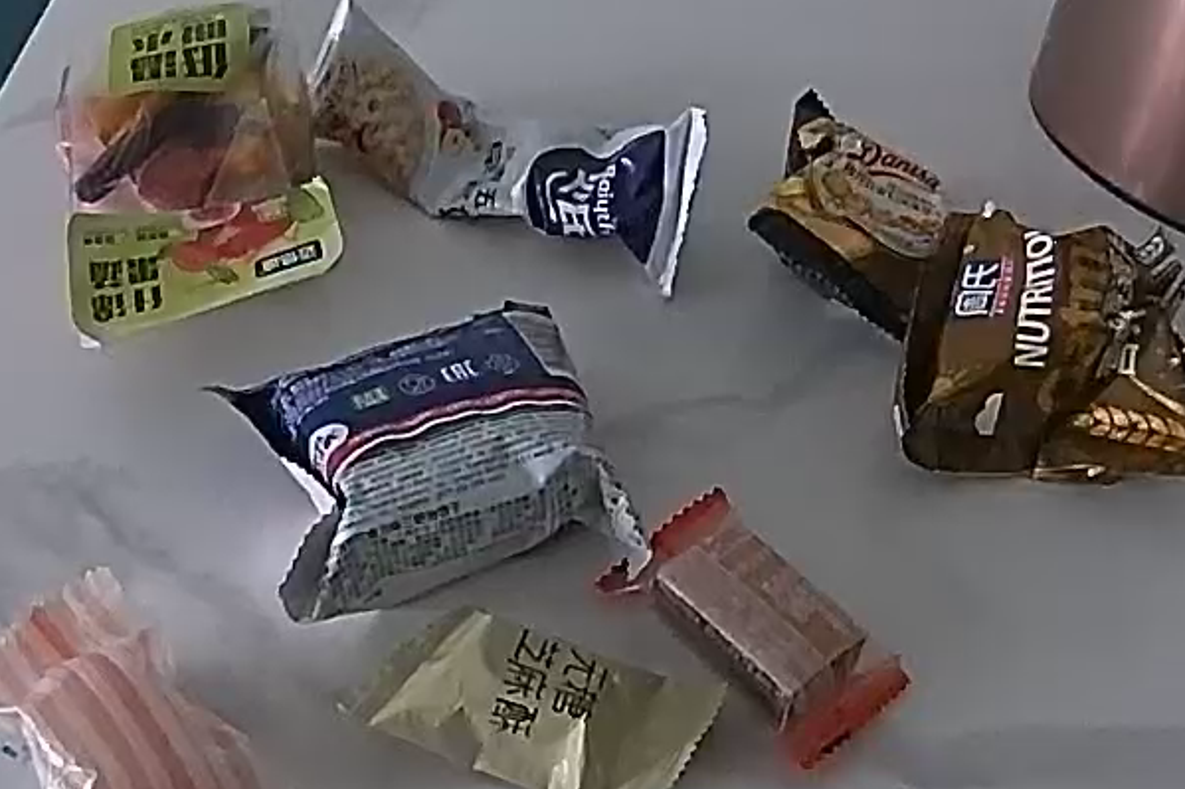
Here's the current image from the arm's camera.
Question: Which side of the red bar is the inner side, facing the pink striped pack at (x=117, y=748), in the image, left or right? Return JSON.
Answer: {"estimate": "left"}

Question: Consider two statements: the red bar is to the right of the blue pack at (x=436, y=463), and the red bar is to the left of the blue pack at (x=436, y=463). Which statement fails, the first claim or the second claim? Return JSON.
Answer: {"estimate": "the second claim"}

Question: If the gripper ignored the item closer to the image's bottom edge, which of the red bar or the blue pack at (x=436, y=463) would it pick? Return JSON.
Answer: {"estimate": "the blue pack"}

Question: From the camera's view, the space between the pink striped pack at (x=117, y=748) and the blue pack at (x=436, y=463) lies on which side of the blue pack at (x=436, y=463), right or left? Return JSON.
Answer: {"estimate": "left"}

